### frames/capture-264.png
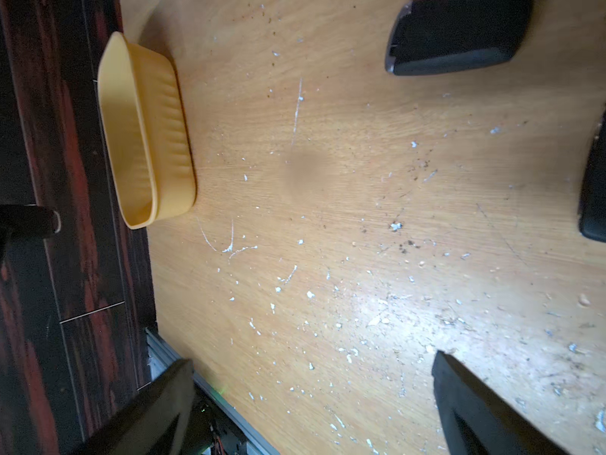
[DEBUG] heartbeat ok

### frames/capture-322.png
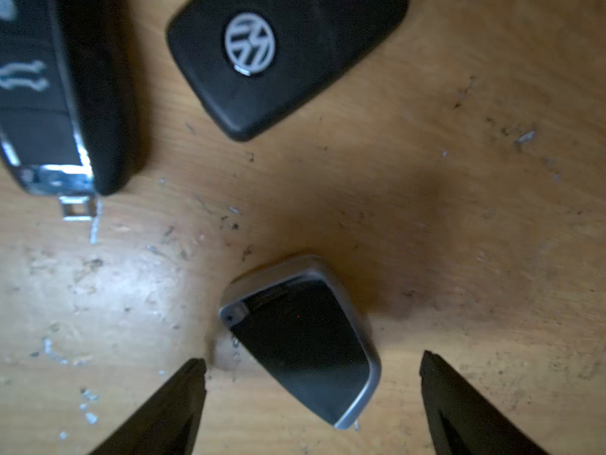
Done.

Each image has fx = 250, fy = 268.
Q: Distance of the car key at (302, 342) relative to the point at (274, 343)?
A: Somewhere around 1.0 cm.
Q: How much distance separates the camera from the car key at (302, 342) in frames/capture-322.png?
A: Roughly 9.2 cm.
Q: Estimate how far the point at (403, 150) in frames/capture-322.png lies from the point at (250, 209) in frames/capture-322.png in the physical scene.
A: Close to 5.8 cm.
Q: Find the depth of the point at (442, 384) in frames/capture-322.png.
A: Somewhere near 8.4 cm.
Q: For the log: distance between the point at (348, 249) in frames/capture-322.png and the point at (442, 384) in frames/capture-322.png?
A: Just about 5.2 cm.
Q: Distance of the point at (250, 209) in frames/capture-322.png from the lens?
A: Approximately 8.9 cm.
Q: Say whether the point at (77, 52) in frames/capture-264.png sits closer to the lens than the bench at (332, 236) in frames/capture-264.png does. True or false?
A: False
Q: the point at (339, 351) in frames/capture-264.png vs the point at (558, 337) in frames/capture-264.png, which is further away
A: That would be the point at (339, 351) in frames/capture-264.png.
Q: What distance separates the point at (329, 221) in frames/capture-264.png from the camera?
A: Depth: 23.7 cm.
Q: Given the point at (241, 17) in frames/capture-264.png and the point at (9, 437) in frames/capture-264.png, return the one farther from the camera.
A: The farther one is the point at (9, 437) in frames/capture-264.png.
